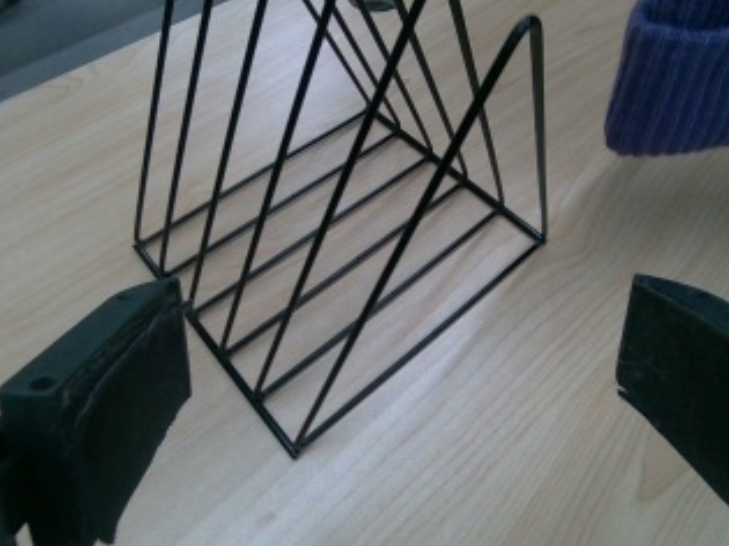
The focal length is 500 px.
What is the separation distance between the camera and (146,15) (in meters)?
1.416

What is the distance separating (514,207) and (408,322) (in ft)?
0.359

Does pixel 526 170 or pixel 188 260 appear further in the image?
pixel 526 170

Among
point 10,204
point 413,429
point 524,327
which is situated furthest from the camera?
point 10,204

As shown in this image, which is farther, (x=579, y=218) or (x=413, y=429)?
(x=579, y=218)

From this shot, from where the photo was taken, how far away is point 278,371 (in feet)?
0.857

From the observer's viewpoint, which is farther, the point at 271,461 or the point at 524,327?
the point at 524,327

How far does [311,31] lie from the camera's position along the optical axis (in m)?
0.420

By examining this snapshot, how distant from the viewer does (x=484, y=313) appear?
0.922 ft

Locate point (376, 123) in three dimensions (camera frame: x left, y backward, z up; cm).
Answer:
(-0.8, -36.0, 10.7)

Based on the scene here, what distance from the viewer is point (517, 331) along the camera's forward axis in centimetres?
27.6

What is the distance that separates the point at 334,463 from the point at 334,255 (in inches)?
4.67

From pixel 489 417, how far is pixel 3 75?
1.538m

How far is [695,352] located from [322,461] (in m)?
0.192

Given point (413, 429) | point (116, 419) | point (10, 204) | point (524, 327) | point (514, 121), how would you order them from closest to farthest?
1. point (116, 419)
2. point (413, 429)
3. point (524, 327)
4. point (10, 204)
5. point (514, 121)

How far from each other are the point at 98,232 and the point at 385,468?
0.724ft

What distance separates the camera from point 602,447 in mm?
244

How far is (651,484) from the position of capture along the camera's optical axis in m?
0.236

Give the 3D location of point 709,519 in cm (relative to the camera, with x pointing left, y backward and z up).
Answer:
(-15.5, -22.9, -11.1)

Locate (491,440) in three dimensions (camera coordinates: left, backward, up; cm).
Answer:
(-6.2, -24.5, -8.1)

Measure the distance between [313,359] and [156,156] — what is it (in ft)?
0.616

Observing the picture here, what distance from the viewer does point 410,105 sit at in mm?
304

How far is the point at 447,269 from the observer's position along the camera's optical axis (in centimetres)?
29.7
